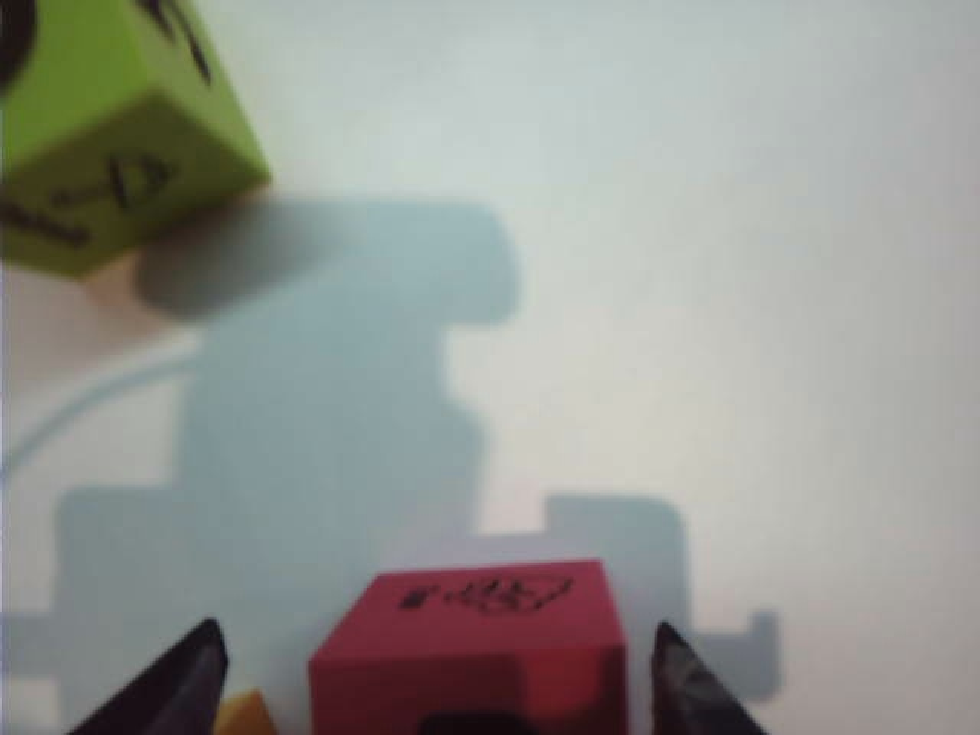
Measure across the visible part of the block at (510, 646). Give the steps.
Real size ≈ 5.0 cm
Endpoints: (320, 646), (625, 646)
Size in the image = 625 − 320 = 305 px
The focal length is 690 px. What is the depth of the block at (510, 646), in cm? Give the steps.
Distance from the camera = focal length × real size ÷ size in the image = 690 × 5.0 ÷ 305 = 11.3 cm
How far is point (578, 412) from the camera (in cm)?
15.7
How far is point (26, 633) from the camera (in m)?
0.164
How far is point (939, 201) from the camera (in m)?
0.152
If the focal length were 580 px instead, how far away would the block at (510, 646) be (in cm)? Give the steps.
Distance from the camera = focal length × real size ÷ size in the image = 580 × 5.0 ÷ 305 = 9.5 cm
